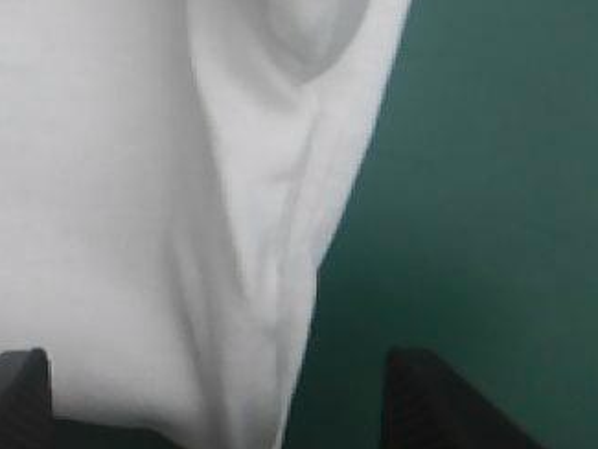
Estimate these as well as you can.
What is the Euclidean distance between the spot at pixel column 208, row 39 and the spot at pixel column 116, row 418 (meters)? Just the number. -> 0.063
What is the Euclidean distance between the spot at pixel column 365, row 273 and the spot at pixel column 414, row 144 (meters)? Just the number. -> 0.022
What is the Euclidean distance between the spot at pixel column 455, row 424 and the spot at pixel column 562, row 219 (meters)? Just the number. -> 0.065
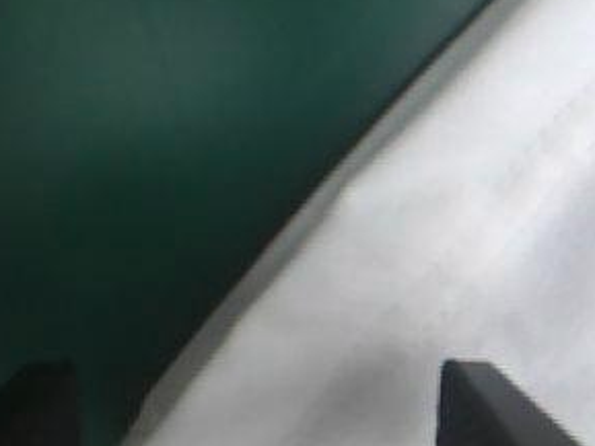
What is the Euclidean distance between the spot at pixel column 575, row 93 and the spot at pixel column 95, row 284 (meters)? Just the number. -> 0.064
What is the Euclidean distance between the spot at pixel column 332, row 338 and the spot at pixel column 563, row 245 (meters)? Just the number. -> 0.031
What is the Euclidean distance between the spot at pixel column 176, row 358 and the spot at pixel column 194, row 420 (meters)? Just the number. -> 0.008
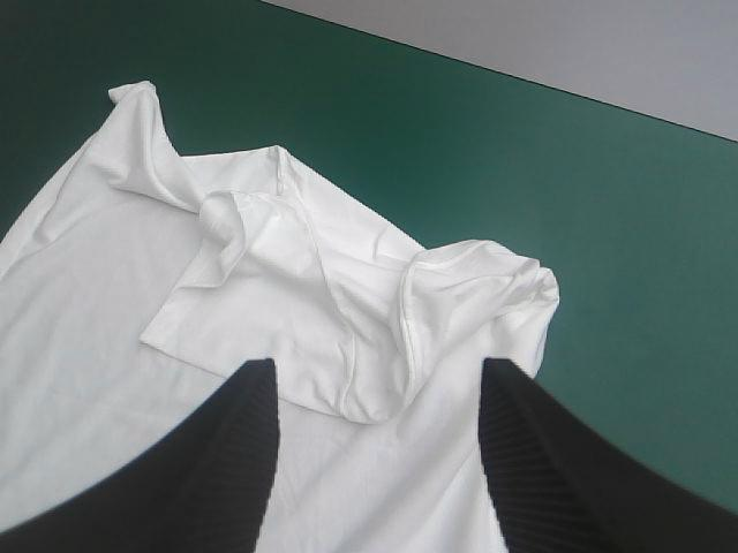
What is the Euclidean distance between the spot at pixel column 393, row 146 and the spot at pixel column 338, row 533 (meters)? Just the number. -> 0.370
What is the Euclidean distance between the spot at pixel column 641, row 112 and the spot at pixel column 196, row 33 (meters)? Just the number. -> 0.532
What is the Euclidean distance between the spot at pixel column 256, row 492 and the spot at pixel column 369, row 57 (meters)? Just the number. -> 0.632
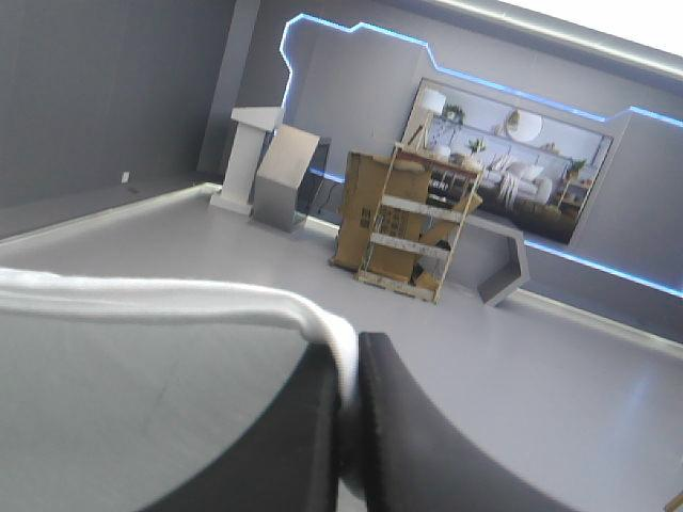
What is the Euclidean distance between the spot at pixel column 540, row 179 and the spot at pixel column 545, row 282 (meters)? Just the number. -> 1.018
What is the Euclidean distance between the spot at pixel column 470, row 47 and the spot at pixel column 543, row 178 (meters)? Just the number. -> 1.555
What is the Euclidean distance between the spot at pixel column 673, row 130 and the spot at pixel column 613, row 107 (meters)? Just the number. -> 0.565
